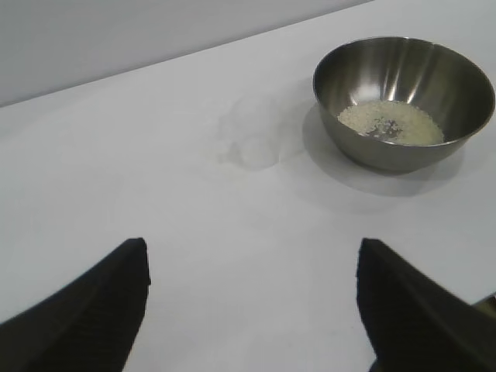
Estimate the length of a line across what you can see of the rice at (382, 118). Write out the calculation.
Actual size ≈ 13.3 cm
Edge pixels: (344, 110), (441, 132)
Apparent size = √((441 - 344)² + (132 - 110)²) = 99 px
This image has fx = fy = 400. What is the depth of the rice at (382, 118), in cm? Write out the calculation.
Depth = focal length × actual size / apparent size = 400 × 13.3 / 99 = 53.7 cm
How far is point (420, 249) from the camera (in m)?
0.441
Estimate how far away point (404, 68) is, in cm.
57.2
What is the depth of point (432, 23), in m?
0.735
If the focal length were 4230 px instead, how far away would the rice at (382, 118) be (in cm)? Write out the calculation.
Depth = focal length × actual size / apparent size = 4230 × 13.3 / 99 = 568.3 cm
